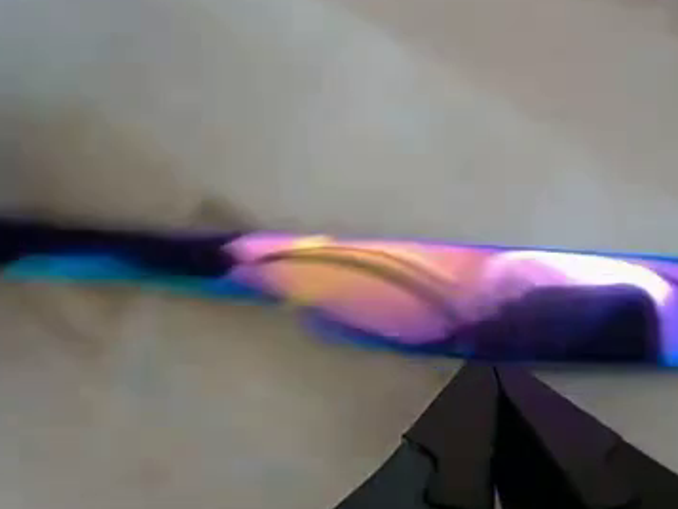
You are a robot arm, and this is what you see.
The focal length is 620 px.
Find the depth of the knife at 464,293.
A: 1 cm
B: 5 cm
C: 3 cm
D: 10 cm
-> D
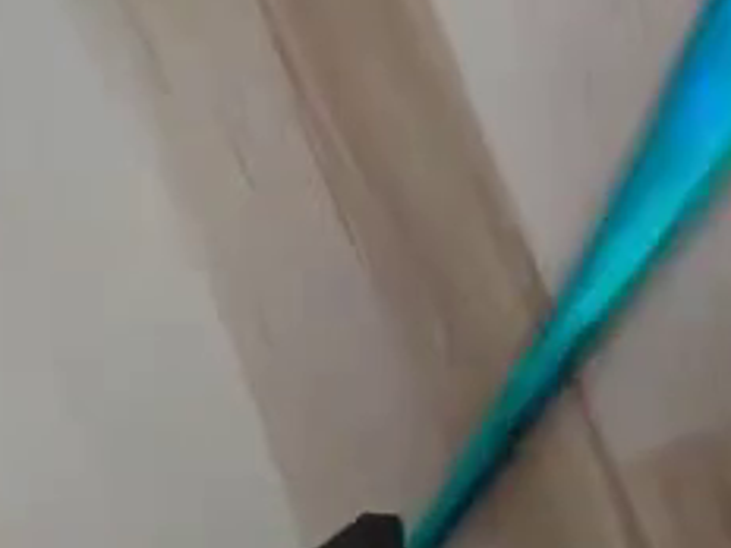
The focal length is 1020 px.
Find the depth of the slim iridescent teal fork at 666,165.
A: 7 cm
B: 13 cm
-> B
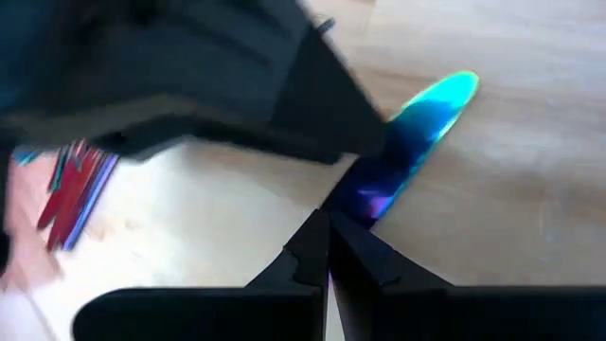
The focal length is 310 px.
Find the depth of the handle at 365,201.
A: 5 cm
B: 23 cm
C: 11 cm
-> C
